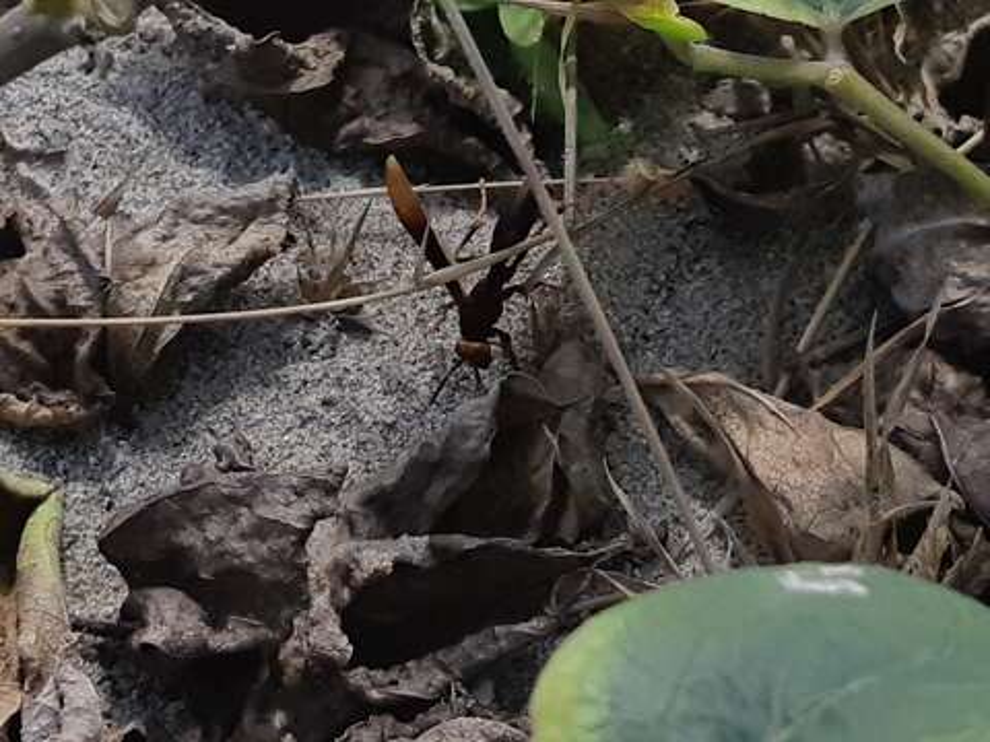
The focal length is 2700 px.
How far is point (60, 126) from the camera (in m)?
0.321
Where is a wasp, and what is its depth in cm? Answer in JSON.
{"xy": [487, 287], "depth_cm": 29.4}
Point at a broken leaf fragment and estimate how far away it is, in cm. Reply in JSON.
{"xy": [790, 466], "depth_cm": 28.2}
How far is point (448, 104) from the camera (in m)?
0.313
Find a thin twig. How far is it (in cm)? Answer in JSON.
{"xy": [456, 188], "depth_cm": 30.3}
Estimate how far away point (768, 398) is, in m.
0.288
